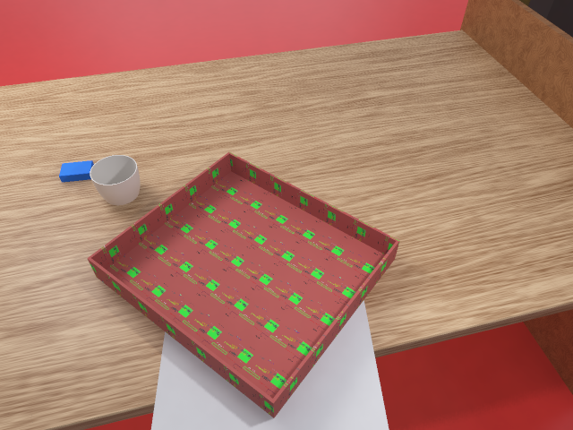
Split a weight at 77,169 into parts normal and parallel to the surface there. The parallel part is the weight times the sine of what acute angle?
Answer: 1 degree.
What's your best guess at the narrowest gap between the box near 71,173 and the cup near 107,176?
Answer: 0.04 metres.
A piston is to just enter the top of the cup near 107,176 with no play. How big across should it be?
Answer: 0.09 metres.
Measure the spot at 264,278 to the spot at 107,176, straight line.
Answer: 0.42 metres.
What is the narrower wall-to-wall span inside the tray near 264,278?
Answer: 0.35 metres.
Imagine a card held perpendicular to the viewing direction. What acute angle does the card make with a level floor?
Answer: 43 degrees.
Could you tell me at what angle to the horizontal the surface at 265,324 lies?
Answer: 0 degrees.
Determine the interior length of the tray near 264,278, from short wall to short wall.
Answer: 0.40 metres.
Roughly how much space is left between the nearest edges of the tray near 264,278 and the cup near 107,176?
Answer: 0.09 metres.
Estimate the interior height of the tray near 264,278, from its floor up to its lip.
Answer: 0.05 metres.
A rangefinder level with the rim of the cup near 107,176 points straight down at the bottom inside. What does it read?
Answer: 0.06 metres.
